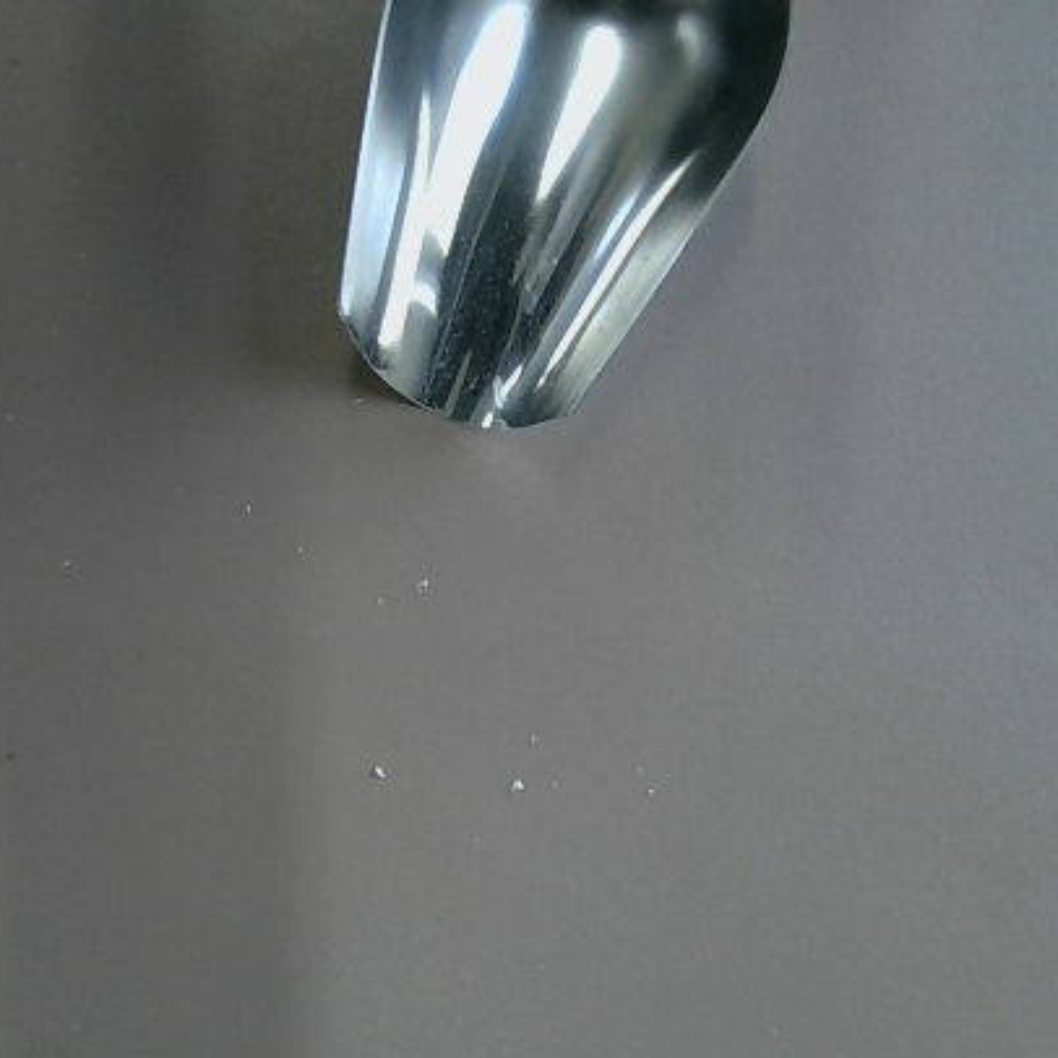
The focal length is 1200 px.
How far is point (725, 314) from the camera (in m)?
0.331
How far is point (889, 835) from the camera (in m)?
0.340
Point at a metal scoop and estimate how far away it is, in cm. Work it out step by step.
Position in the image: (558, 196)
Edge pixels: (354, 166), (699, 224)
Span in the image = √((699 - 354)² + (224 - 166)²) = 350 px
Physical span ≈ 8.9 cm
Distance from the camera = focal length · physical span / span in the image = 1200 · 8.9 / 350 = 30.5 cm
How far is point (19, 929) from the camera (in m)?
0.349
